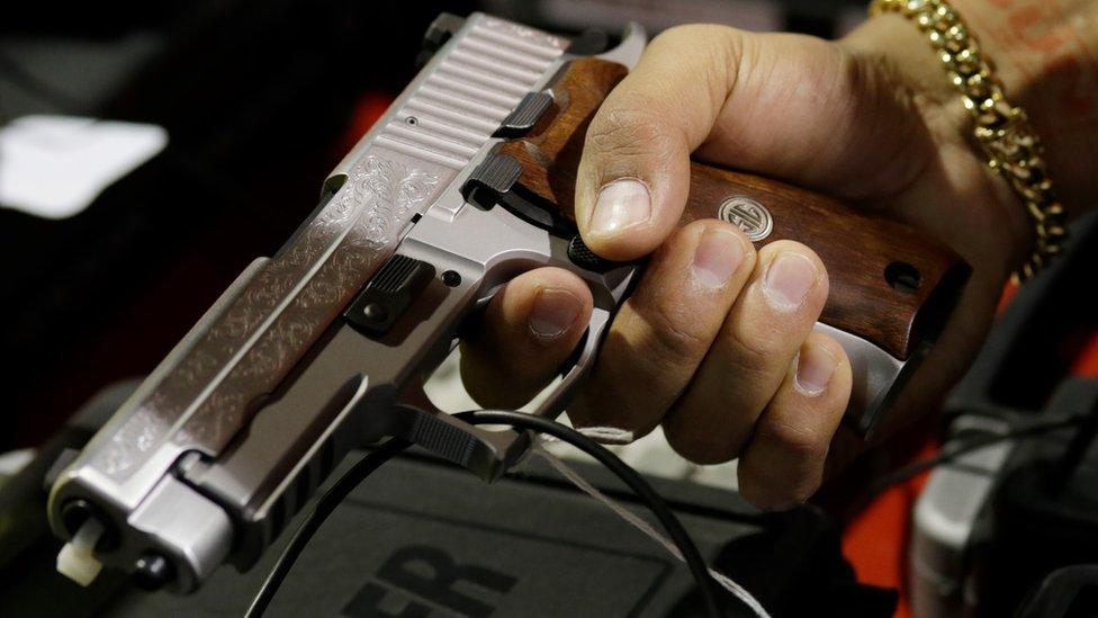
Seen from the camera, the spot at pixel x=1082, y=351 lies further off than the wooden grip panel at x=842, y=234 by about 6.5 inches.
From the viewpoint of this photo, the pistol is 13.0 inches away.
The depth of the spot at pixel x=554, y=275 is 13.8 inches.
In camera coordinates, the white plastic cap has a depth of 11.4 inches.
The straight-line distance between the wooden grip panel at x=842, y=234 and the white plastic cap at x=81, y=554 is 7.0 inches.
